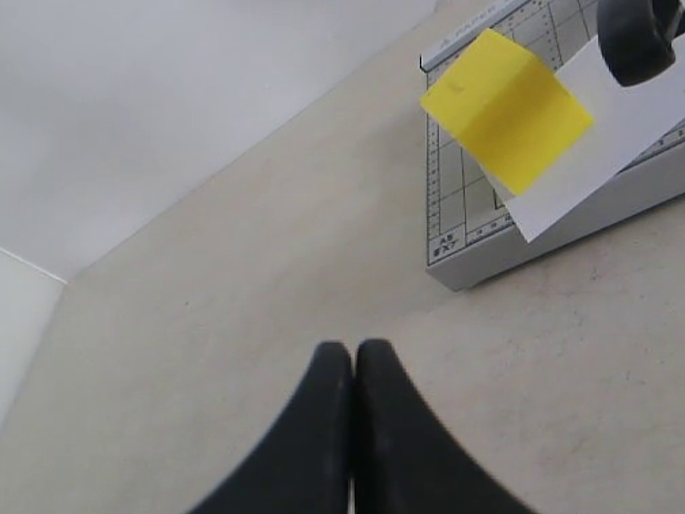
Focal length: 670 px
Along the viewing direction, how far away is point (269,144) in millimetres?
834 mm
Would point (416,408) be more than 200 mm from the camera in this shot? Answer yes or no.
no
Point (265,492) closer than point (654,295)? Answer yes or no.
yes
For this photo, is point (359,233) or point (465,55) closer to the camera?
point (465,55)
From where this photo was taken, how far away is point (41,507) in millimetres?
771 mm
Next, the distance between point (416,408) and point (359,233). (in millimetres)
481 mm
